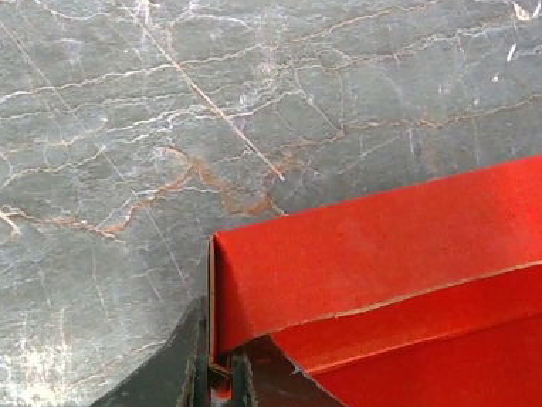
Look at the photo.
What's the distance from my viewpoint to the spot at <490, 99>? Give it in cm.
21.4
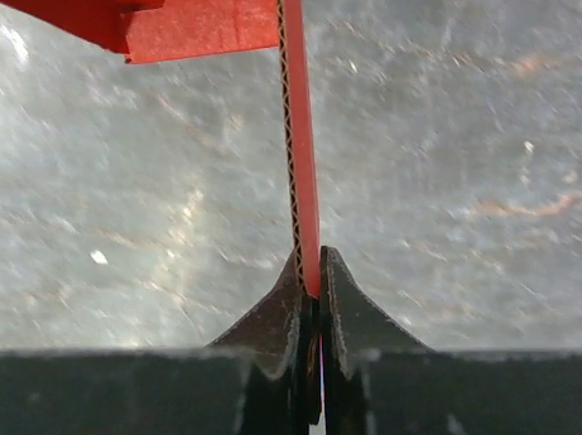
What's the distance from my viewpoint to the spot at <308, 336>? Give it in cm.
8.4
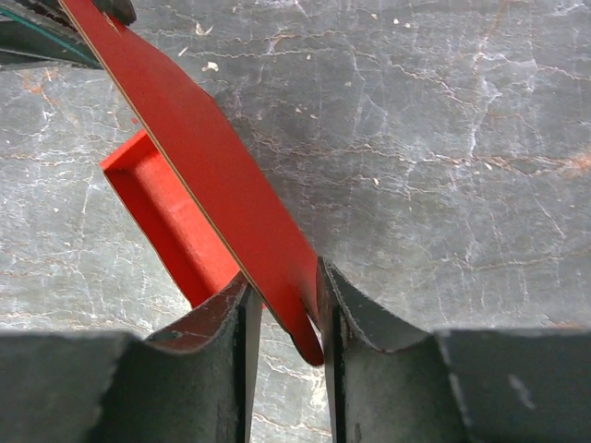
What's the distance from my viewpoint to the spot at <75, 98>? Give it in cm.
25.3
